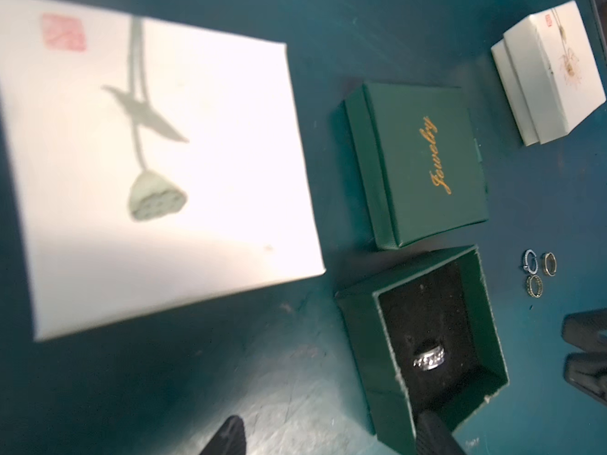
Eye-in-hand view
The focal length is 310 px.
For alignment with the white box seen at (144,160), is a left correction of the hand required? Yes
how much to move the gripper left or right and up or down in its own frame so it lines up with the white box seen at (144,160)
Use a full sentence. Move the gripper 0.063 m to the left and 0.063 m up.
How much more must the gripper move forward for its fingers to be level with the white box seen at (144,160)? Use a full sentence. In the pointing direction, the distance still to close between the jaws and the white box seen at (144,160) is 0.040 m.
